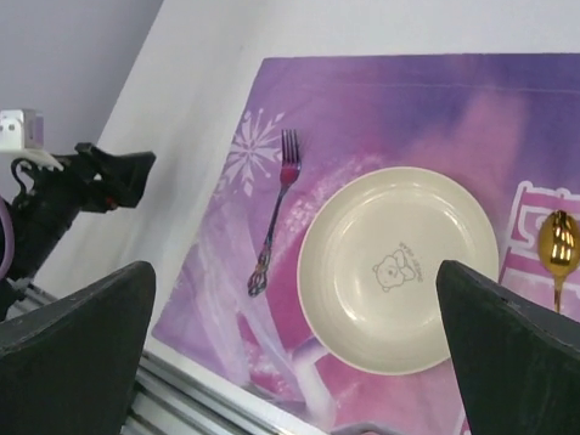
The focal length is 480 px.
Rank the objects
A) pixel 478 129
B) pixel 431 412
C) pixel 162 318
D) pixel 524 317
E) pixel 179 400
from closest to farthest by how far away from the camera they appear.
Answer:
pixel 524 317 → pixel 431 412 → pixel 478 129 → pixel 179 400 → pixel 162 318

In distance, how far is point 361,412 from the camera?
0.441 metres

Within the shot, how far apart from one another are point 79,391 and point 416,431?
14.75 inches

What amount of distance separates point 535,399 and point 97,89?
0.943 meters

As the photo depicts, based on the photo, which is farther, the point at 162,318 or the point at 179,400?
the point at 162,318

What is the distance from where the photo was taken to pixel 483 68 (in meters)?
0.489

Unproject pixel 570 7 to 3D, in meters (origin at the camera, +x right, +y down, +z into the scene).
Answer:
(0.283, -0.211, 0.460)

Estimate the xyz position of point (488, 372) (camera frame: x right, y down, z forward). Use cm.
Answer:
(4.6, 3.6, 11.0)

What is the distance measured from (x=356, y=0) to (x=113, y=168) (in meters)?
0.378

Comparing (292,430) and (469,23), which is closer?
(292,430)

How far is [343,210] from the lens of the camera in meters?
0.501

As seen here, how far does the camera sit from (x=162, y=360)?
0.594 meters

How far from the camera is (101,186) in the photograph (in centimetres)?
56.3

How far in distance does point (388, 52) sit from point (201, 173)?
0.297 m

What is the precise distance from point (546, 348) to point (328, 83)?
547mm

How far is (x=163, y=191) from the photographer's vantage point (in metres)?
0.699

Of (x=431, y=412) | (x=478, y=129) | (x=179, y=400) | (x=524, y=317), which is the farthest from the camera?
(x=179, y=400)

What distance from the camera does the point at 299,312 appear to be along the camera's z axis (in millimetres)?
510

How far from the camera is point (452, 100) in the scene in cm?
49.5

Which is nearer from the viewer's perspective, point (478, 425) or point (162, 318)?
point (478, 425)

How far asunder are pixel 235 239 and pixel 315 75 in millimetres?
235

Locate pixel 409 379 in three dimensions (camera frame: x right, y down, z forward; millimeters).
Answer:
(107, 146, 427)

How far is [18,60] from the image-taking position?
78.3 cm
